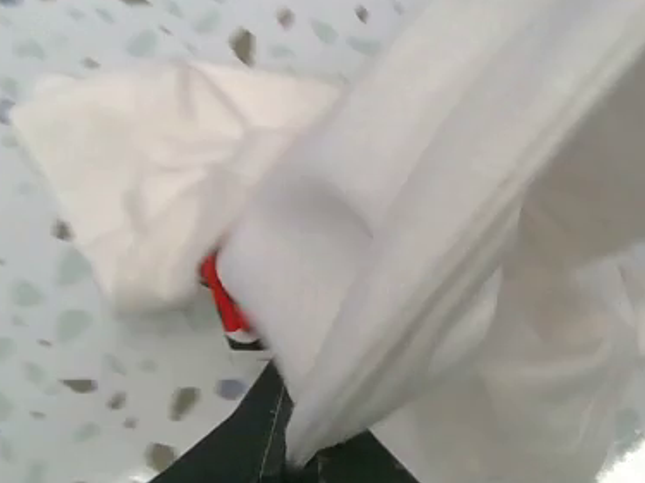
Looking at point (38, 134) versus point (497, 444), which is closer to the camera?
point (497, 444)

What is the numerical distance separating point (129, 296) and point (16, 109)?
0.149 meters

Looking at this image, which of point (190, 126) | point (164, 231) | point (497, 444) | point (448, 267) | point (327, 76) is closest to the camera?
point (448, 267)

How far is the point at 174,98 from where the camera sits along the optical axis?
38.1cm

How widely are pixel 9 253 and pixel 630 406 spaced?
1.153ft

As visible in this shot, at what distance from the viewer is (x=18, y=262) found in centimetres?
38.0

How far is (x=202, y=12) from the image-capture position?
0.428 meters

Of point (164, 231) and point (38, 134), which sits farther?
point (38, 134)

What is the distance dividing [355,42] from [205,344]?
20.6cm

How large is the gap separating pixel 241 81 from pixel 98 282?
13.9 centimetres

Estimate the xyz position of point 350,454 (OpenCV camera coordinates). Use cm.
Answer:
(0.4, 2.9, 8.9)

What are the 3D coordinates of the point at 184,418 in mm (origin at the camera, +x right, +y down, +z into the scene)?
(-72, 93, 352)

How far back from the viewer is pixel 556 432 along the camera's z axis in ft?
1.023

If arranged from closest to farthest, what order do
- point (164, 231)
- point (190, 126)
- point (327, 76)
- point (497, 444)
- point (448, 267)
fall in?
1. point (448, 267)
2. point (497, 444)
3. point (164, 231)
4. point (190, 126)
5. point (327, 76)

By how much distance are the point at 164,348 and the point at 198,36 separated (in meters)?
0.194

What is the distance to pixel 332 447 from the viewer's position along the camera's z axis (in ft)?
0.303

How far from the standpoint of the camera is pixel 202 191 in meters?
0.350

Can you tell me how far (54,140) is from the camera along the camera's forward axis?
15.36 inches

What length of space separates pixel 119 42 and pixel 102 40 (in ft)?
0.036

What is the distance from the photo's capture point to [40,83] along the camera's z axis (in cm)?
41.5

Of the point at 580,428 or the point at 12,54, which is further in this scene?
the point at 12,54

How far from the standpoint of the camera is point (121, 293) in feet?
1.140

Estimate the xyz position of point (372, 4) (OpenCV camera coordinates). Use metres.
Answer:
(0.032, -0.150, 0.428)
